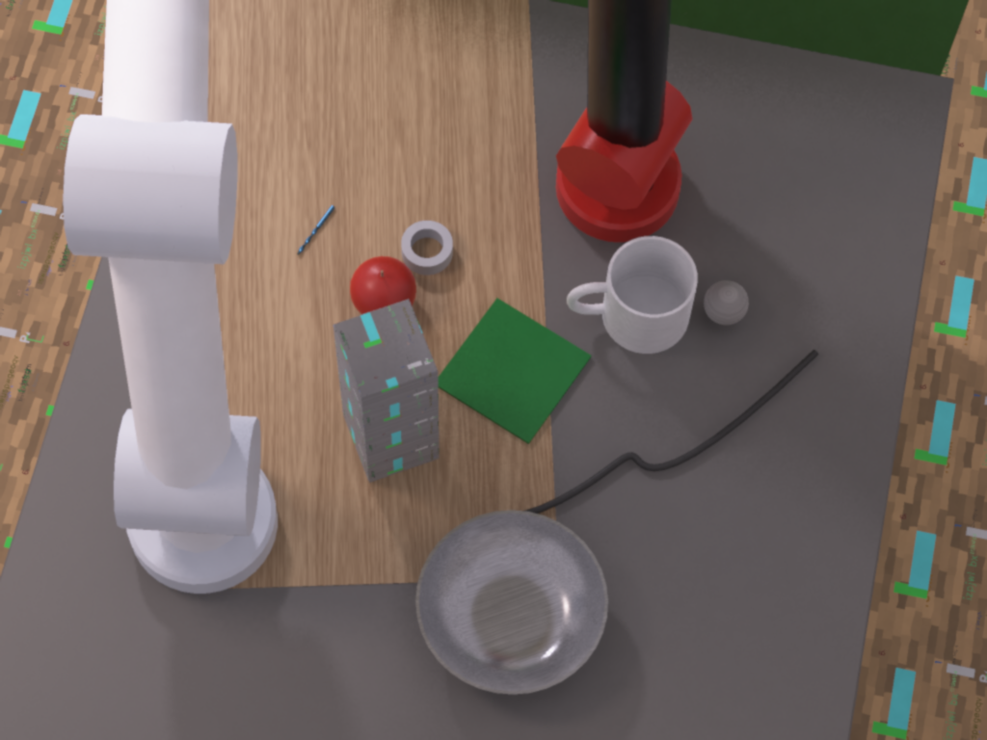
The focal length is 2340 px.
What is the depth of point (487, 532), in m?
2.138
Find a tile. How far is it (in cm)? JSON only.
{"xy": [513, 370], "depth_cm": 222.5}
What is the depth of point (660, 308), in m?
2.255
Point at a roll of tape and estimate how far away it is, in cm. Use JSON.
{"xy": [430, 232], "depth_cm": 227.5}
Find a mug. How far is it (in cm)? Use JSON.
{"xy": [644, 295], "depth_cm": 226.0}
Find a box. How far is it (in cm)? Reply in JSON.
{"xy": [388, 389], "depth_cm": 200.0}
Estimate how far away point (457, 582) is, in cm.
213.4
